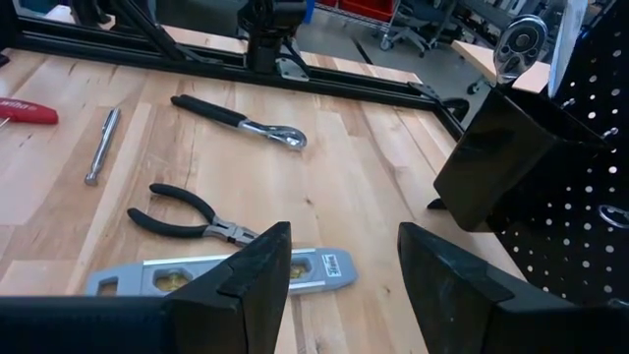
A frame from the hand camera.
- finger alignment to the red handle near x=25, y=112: left 33.7 cm; up 0.1 cm
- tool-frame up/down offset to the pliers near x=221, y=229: down 10.1 cm
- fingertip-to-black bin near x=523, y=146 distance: 24.1 cm
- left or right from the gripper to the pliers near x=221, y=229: left
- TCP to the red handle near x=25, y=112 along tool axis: 25.8 cm
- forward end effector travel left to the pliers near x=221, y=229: 17.8 cm
